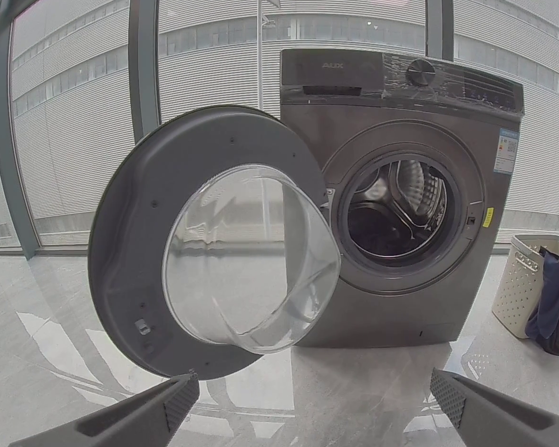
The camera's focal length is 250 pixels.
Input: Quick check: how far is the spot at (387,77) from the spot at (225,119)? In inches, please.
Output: 14.2 in
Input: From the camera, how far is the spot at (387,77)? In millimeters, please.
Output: 444 mm
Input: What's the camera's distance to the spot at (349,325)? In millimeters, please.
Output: 685 mm
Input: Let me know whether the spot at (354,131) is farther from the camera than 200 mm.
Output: yes
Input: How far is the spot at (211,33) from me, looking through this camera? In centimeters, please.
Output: 110.9 cm
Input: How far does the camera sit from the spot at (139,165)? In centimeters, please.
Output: 25.2 cm
